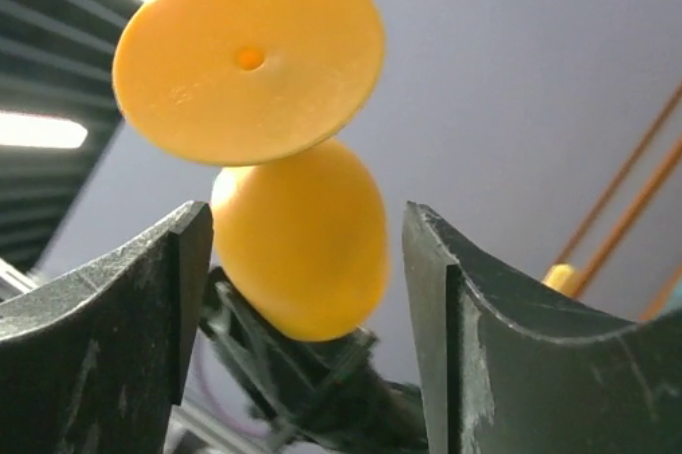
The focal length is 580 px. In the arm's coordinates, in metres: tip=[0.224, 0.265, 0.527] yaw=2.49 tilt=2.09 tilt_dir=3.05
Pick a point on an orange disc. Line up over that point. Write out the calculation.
Orange disc: at (250, 53)
Spot straight below the gripper: (307, 218)
Gap right in the image ≈ 0.029 m, ignoring height (the point only appears left of the landing spot because of the viewpoint)
Gap up in the image ≈ 0.000 m
Image right, in the arm's axes = (cos(yaw), sin(yaw)) = (cos(2.49), sin(2.49)) = (-0.795, 0.606)
Image up, in the arm's axes = (-sin(yaw), cos(yaw)) = (-0.606, -0.795)
Move = gap right · image right + gap up · image up = 0.029 · (-0.795, 0.606) + 0.000 · (-0.606, -0.795) = (-0.023, 0.018) m
Goal = tip + move = (0.224, 0.265) + (-0.023, 0.018) = (0.201, 0.283) m
Length of the move = √((-0.023)² + 0.018²) = 0.029 m
Lined up already (within 0.02 m)? 0.029 ≥ 0.02, so no
